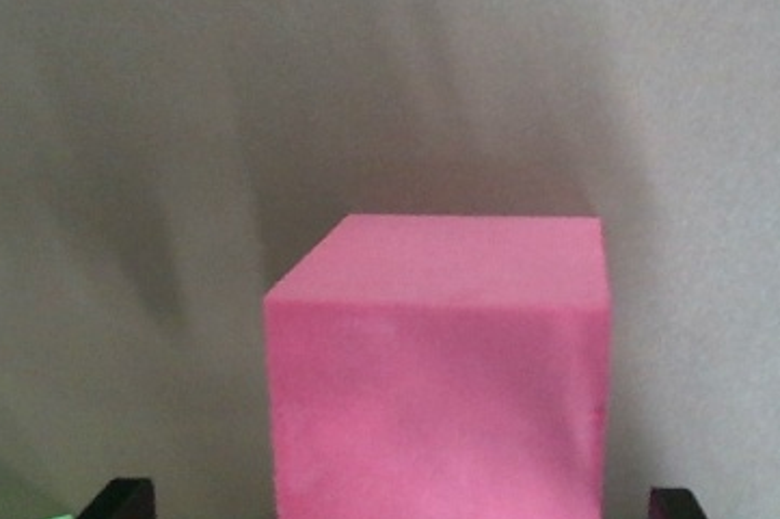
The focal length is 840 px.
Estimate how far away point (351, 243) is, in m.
0.176
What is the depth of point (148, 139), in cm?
20.0
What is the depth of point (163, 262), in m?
0.207
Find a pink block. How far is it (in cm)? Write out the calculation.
Position in the image: (437, 344)
Edges: (273, 411), (603, 417)
Span in pixels = √((603 − 273)² + (417 − 411)²) = 330 px
Physical span ≈ 5.8 cm
Distance = focal length × physical span / span in pixels = 840 × 5.8 / 330 = 14.8 cm
